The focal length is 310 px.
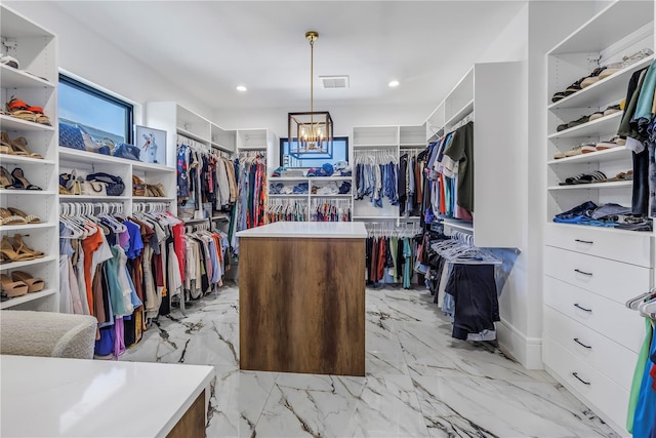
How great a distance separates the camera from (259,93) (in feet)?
14.6

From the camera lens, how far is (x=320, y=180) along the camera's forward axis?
479cm

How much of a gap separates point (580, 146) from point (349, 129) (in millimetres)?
3258

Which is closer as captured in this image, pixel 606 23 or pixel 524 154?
pixel 606 23

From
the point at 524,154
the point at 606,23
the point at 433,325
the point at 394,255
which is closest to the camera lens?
the point at 606,23

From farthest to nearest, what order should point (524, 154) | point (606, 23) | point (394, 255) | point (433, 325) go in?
point (394, 255)
point (433, 325)
point (524, 154)
point (606, 23)

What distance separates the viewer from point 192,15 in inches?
103

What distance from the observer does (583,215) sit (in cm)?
203

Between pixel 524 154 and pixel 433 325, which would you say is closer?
pixel 524 154

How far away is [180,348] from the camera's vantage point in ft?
8.72

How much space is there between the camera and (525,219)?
2426 mm

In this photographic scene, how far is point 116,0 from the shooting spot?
2.41m

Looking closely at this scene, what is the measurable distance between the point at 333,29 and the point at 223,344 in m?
2.98

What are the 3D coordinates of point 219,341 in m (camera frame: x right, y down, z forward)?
(-0.97, 1.10, 2.80)

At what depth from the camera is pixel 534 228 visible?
2.39 m

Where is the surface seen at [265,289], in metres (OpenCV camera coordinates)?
(-0.45, 0.51, 2.26)

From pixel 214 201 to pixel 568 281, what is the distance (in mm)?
3922

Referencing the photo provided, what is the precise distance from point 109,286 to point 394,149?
3.94m

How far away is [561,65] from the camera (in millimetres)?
2262

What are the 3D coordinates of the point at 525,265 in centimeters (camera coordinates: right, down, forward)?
(153, 36, 242)

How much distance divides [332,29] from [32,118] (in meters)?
2.33

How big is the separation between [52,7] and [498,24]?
12.0 feet

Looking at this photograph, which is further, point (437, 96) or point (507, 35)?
point (437, 96)
